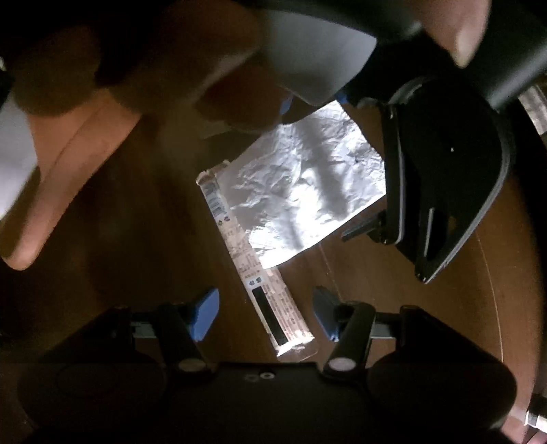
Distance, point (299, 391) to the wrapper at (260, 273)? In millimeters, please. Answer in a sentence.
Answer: As the crow flies, point (299, 391) to the wrapper at (260, 273) is 139 millimetres.
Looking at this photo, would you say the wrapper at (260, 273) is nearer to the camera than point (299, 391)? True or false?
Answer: False.
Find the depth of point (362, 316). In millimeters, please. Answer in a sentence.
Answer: From the viewpoint of this photo, point (362, 316) is 83 millimetres away.
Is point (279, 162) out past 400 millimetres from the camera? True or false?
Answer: False.
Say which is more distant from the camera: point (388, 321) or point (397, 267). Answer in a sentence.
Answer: From the camera's viewpoint, the farther of point (388, 321) and point (397, 267) is point (397, 267).
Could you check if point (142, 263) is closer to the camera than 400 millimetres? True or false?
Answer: True.
